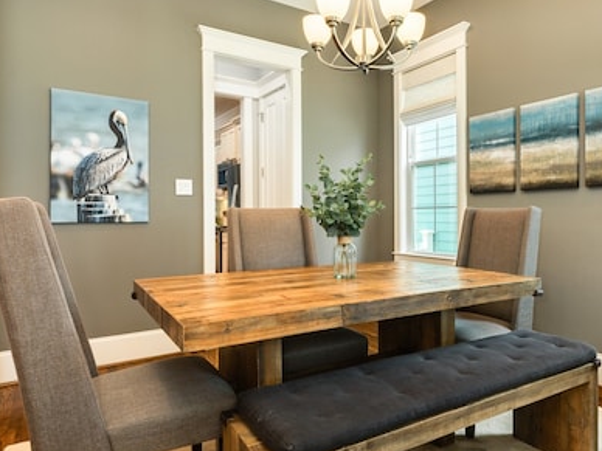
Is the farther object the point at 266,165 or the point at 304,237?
the point at 266,165

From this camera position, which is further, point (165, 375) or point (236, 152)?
point (236, 152)

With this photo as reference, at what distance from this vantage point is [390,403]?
125 cm

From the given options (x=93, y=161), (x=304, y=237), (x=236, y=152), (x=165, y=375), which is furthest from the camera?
(x=236, y=152)

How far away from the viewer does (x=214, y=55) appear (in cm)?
362

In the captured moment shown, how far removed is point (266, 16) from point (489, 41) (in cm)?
192

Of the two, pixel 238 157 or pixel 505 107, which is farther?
pixel 238 157

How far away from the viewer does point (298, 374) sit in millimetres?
1906

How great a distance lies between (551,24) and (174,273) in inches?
129

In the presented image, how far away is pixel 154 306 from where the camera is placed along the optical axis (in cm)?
152

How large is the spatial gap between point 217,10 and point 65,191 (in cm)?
185

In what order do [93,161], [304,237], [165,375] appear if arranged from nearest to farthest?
[165,375] → [304,237] → [93,161]

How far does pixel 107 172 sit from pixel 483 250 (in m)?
2.60

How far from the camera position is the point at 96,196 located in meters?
3.24

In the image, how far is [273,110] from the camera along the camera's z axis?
15.2ft

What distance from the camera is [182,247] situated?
3.53m

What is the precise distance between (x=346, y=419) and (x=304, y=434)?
0.13m

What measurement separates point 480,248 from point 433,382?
1.25 metres

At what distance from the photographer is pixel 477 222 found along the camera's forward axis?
2490 mm

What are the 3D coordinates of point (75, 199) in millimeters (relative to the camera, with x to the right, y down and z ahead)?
(-1515, -185, 3193)

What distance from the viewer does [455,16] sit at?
3.45m

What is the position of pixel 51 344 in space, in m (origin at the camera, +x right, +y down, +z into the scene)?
(-0.64, 0.31, 1.25)

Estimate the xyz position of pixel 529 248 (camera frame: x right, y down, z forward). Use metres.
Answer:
(1.20, 0.12, 2.11)
